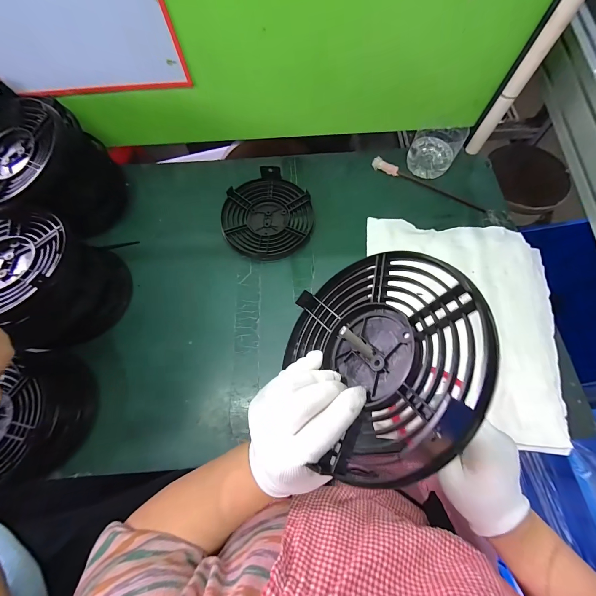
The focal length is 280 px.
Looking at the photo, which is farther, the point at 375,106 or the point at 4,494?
the point at 375,106

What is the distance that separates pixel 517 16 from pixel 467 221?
0.31 meters

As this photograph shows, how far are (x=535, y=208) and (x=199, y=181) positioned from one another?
3.606 feet

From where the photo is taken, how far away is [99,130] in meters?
0.56

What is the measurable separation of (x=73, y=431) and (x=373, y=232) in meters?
0.59

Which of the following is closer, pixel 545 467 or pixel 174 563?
pixel 174 563

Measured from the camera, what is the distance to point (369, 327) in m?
0.25

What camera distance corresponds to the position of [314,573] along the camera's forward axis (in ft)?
0.69

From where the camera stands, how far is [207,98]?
0.67 metres

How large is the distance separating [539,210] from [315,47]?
2.924ft

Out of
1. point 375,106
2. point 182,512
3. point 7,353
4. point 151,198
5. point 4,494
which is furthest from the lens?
point 375,106

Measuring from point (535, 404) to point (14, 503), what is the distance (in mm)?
732

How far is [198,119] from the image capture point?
680 mm

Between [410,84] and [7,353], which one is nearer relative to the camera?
[7,353]

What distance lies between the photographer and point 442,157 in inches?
23.08

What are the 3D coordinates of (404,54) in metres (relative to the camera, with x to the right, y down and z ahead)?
(0.224, -0.511, 0.584)

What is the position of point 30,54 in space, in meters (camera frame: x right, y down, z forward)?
(-0.402, -0.366, 0.418)

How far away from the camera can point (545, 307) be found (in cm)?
48.4

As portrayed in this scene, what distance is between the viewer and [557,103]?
0.51 meters

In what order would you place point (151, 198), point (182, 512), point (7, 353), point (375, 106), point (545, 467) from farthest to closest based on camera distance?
point (375, 106) → point (151, 198) → point (545, 467) → point (182, 512) → point (7, 353)

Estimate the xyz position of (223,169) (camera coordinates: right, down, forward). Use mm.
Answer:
(-167, -288, 624)

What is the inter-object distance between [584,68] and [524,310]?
40.8 cm

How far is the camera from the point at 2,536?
0.31 meters
